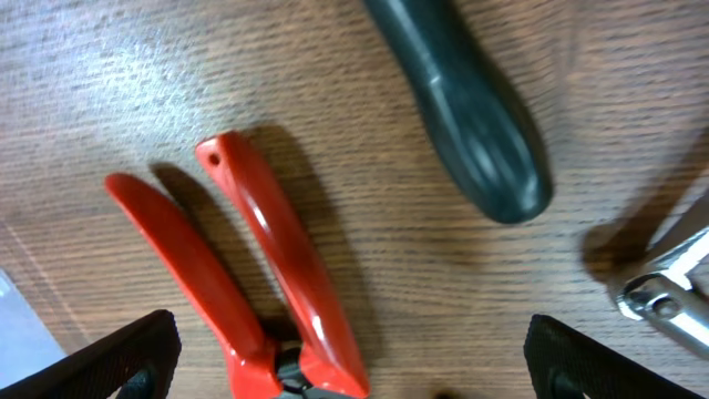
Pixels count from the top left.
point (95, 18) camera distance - 101 millimeters
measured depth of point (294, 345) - 133 millimeters
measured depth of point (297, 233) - 105 millimeters
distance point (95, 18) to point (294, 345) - 122 millimeters
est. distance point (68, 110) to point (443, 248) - 126 millimeters
